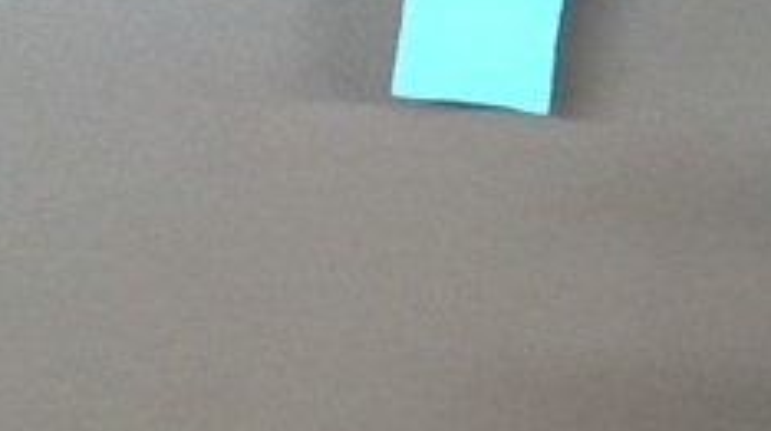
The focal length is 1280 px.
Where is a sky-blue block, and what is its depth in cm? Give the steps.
Pixel: (479, 1)
Edge pixels: (403, 15), (557, 34)
Size in the image = √((557 - 403)² + (34 - 15)²) = 155 px
Actual size ≈ 5.7 cm
Depth = focal length × actual size / size in the image = 1280 × 5.7 / 155 = 47.1 cm
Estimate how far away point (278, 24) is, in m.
0.528
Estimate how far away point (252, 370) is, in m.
0.556
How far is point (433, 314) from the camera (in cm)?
54.9
